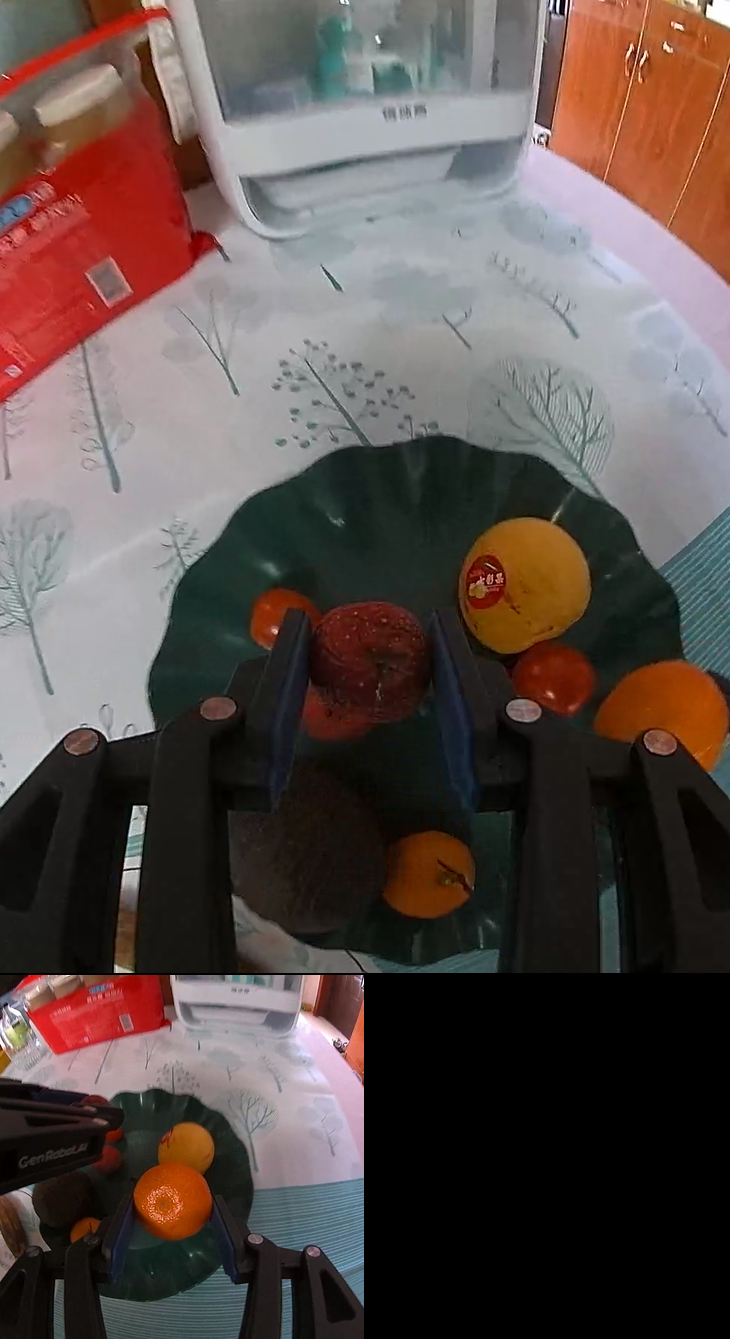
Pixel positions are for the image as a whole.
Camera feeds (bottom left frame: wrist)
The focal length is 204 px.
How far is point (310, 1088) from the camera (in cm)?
26.4
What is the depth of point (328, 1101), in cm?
24.8
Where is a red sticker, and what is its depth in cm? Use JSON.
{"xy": [166, 1135], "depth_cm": 19.3}
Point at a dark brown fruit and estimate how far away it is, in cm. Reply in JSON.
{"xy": [63, 1197], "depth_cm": 16.5}
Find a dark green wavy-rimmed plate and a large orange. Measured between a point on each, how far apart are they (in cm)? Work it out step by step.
Dark green wavy-rimmed plate: pixel (238, 1151), depth ≈ 19.9 cm
Large orange: pixel (173, 1201), depth ≈ 9.9 cm
Gap across the image ≈ 7.0 cm
Depth gap = 19.9 - 9.9 = 10.0 cm
Total distance = √(gap across the image² + depth gap²) = √(7.0² + 10.0²) = 12.2 cm
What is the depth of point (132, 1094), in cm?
25.8
